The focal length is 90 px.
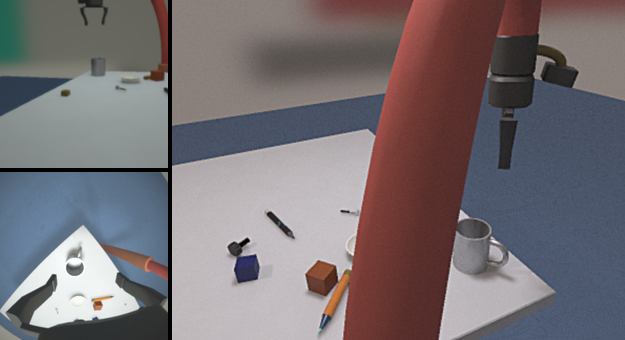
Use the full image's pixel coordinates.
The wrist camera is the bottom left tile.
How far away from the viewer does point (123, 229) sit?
132.5cm

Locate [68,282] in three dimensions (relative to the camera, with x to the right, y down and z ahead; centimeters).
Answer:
(-6.6, 11.6, 36.4)

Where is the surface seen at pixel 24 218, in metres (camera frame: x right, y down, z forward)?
(-0.941, -0.614, 1.041)

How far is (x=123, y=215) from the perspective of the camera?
50.19 inches

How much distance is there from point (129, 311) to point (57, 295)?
540mm

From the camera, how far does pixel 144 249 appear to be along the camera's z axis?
1484 mm

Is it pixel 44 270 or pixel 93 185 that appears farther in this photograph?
pixel 93 185

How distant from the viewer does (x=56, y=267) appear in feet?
1.123

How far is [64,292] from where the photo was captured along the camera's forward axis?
14.72 inches

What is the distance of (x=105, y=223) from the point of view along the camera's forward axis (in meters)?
1.262

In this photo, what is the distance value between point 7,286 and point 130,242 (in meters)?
2.639

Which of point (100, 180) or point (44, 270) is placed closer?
point (44, 270)

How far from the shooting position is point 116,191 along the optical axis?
1158 mm

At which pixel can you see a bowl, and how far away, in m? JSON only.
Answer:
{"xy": [78, 301], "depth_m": 0.392}

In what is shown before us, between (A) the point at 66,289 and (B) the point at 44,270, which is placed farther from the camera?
(A) the point at 66,289

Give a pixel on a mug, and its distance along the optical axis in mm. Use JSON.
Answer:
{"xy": [75, 264], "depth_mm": 347}

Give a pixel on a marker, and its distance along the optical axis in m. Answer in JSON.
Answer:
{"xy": [101, 298], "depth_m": 0.398}

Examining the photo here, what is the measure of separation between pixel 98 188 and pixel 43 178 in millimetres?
974

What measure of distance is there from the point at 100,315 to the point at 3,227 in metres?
1.867

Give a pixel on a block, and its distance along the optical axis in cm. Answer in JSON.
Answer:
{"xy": [97, 305], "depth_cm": 37.6}

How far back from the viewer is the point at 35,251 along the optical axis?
46.87 inches
